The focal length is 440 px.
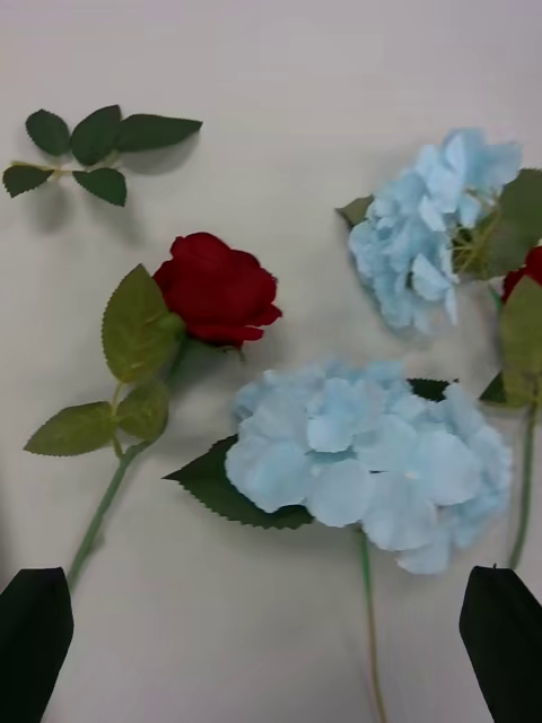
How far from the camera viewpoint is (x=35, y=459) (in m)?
0.270

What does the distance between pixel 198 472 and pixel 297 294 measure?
0.155 meters

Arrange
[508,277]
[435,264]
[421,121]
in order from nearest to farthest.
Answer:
[435,264]
[508,277]
[421,121]

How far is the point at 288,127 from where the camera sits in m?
0.374

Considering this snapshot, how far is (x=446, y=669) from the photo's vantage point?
0.971ft

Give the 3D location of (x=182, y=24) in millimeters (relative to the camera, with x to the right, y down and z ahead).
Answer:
(-74, -290, 375)

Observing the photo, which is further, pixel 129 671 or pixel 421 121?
pixel 421 121

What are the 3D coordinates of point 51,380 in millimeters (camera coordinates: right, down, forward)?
(-139, 12, 283)

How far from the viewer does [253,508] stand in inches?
9.74

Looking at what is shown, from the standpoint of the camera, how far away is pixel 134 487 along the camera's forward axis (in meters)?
0.279

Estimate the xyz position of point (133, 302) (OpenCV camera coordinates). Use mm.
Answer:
(-73, -32, 240)

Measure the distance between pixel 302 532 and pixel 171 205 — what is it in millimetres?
254

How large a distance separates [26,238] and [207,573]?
0.253 m

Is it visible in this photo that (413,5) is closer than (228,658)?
No

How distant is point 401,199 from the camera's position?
0.313 meters

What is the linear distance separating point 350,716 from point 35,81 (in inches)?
19.48

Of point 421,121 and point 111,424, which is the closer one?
point 111,424

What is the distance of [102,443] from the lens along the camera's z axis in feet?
0.907

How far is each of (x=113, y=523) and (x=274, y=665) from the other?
13.4cm

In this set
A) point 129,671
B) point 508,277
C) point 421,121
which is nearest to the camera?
point 129,671

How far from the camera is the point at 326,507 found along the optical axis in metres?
0.222

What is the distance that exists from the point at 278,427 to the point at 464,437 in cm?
10.2

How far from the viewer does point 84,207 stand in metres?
0.316
